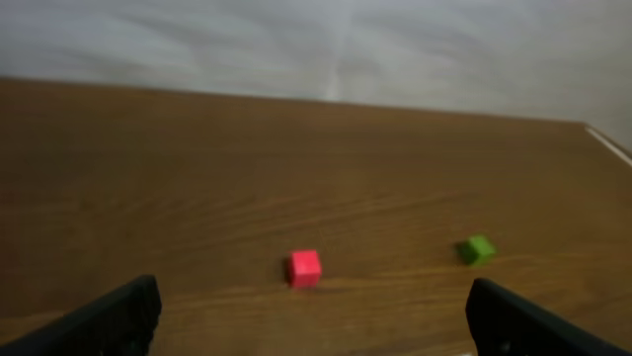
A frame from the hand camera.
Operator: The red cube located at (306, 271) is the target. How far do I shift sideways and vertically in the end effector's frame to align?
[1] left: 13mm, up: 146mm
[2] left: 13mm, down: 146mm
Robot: 2
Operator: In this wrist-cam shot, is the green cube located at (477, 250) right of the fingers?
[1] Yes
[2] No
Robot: 1
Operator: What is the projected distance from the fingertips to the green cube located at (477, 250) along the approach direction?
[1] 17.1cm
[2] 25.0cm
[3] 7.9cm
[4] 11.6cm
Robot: 2
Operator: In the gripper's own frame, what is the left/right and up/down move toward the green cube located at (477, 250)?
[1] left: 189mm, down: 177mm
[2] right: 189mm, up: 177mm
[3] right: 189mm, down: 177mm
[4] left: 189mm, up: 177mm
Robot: 3
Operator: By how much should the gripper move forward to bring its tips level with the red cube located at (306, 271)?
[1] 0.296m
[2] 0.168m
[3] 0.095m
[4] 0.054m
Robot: 2
